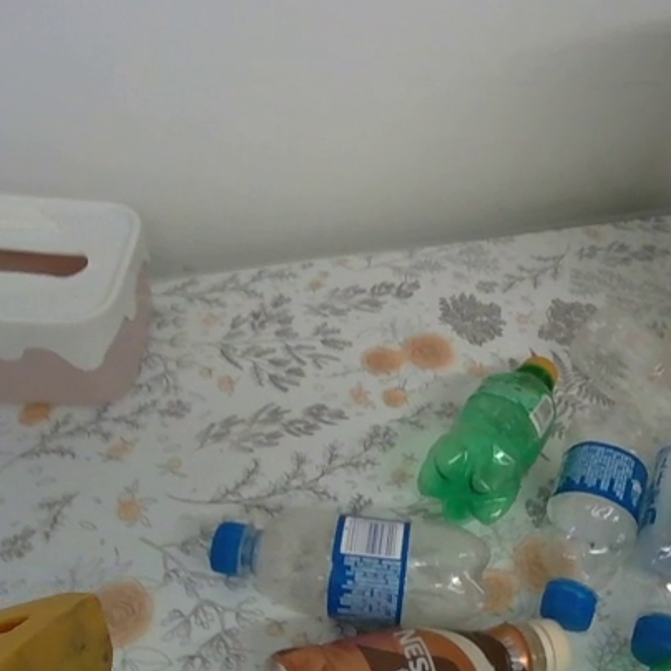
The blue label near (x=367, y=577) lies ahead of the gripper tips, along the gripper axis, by 20.4 cm.
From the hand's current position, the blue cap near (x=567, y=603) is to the right.
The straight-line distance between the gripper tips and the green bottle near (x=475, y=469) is 30.2 cm.
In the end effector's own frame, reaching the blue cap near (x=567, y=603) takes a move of 9.2 cm right, 20.4 cm down and 21.4 cm forward.
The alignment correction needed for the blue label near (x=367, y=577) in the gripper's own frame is 2.1 cm left and 17.6 cm down.
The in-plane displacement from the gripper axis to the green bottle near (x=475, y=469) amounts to 4.1 cm right and 14.5 cm down.
